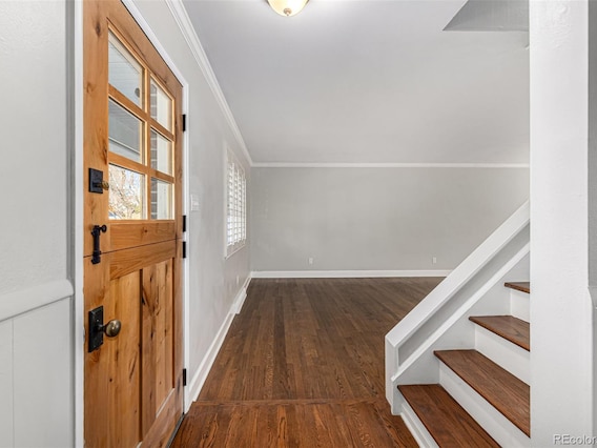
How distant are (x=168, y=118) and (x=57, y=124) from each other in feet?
2.94

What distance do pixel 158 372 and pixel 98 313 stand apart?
0.68 meters

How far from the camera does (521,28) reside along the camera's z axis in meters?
2.23

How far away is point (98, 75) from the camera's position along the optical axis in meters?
0.95

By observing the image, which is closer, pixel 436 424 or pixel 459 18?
pixel 436 424

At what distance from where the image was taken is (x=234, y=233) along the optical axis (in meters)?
4.07

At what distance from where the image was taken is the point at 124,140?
1183 millimetres

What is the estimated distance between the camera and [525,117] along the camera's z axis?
13.8ft

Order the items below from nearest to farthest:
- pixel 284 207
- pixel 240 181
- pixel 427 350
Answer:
pixel 427 350 → pixel 240 181 → pixel 284 207

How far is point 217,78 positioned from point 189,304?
2.02m

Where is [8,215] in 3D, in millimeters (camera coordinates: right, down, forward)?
(-635, -20, 631)

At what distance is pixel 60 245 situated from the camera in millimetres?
786

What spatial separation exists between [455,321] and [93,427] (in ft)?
6.06

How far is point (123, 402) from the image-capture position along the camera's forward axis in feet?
3.70

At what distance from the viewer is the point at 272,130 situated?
4439 millimetres

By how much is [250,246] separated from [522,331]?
5.19 meters

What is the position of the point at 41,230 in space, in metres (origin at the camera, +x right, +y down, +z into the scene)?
(-0.64, 0.02, 0.72)

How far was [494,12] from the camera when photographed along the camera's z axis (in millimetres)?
2082

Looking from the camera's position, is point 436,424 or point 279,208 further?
point 279,208

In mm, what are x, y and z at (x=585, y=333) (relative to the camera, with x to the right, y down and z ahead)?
(768, 294, 846)

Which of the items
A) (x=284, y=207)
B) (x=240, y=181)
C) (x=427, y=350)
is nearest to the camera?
(x=427, y=350)

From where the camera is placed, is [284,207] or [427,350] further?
[284,207]

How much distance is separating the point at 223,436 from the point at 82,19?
1.94 m
